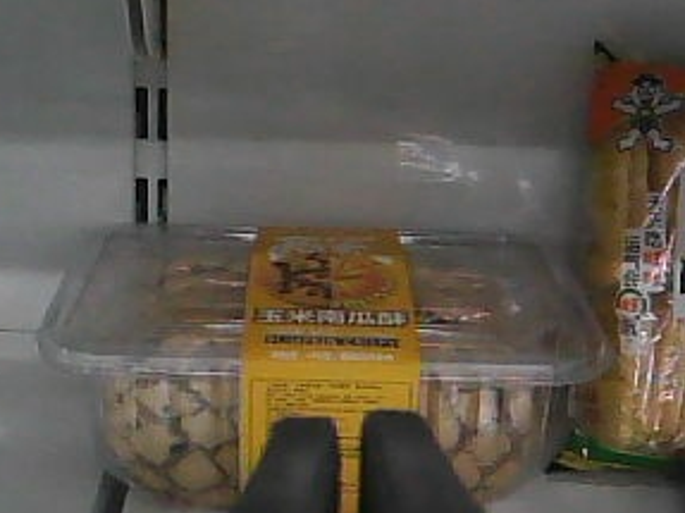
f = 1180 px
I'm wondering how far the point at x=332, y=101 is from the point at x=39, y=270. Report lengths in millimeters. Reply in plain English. The estimated distance from the point at x=332, y=101 to the point at x=39, y=270 is 183 millimetres.
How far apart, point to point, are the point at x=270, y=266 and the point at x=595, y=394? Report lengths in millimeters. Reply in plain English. The segment joining the point at x=270, y=266 and the point at x=595, y=394 has a length of 167 millimetres.
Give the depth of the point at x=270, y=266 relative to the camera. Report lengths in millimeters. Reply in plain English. The camera sees the point at x=270, y=266 at a depth of 550 millimetres.
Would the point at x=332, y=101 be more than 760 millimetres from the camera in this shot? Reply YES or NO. NO
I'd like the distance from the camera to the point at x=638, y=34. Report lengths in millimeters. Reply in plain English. The photo places the point at x=638, y=34 at a depth of 591 millimetres.
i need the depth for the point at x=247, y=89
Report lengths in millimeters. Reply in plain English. The camera is separated from the point at x=247, y=89 by 597 millimetres.
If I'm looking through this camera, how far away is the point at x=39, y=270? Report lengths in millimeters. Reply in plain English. The point at x=39, y=270 appears at a camera distance of 631 millimetres.
